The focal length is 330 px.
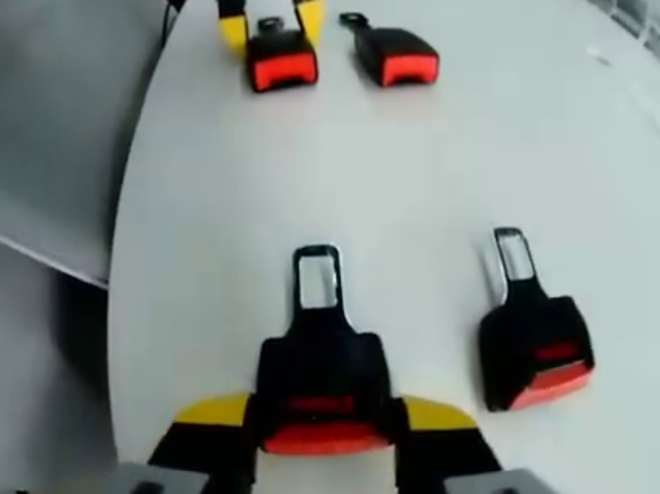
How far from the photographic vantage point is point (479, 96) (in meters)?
0.22

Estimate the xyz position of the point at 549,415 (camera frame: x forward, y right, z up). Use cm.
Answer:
(11.5, 10.6, -7.9)

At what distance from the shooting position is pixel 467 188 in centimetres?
17.6

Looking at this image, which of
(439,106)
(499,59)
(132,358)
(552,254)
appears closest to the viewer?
(132,358)

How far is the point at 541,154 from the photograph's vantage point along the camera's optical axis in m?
0.19

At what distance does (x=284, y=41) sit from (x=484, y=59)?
0.19 meters

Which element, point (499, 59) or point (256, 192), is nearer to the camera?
point (256, 192)

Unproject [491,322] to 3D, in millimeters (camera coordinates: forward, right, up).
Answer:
(128, 71, -32)

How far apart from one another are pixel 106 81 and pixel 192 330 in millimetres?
251

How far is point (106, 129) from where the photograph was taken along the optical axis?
21.2 centimetres

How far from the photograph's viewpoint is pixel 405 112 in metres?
0.21

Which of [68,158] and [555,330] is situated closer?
[555,330]

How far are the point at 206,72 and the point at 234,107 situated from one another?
0.07 metres

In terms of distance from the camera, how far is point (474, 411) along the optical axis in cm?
12.0

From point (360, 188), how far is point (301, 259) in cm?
5.2

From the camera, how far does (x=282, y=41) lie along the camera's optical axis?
0.691ft

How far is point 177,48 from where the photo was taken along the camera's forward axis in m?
0.28

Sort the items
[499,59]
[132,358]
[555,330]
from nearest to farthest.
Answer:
[555,330], [132,358], [499,59]

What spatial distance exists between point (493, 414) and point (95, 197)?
26.3cm

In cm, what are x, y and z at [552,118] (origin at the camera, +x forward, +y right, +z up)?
(21.6, 18.9, 11.0)

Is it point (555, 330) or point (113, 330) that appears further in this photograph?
point (113, 330)

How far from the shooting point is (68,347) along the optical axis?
0.586 ft

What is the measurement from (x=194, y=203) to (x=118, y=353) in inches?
3.61
